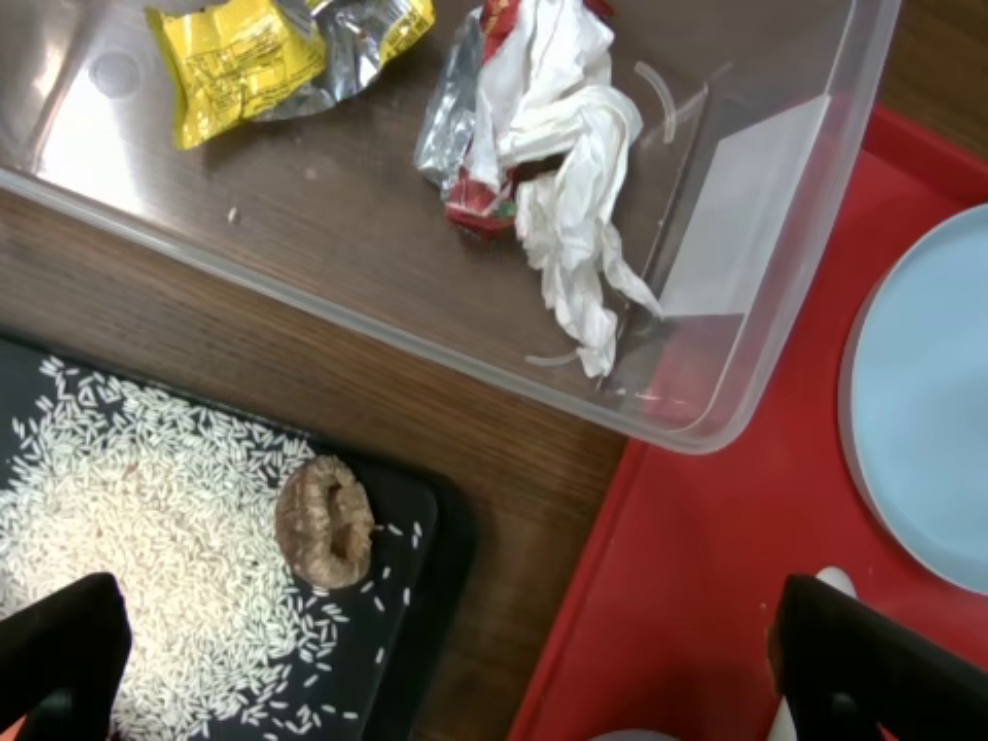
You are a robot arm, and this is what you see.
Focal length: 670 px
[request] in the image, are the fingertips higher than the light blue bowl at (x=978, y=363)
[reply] no
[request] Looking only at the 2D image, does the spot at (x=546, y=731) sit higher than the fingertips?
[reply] no
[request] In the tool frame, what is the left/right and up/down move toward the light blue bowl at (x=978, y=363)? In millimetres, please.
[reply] 257 mm right; 66 mm down
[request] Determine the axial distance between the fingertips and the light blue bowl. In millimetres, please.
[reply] 224 mm
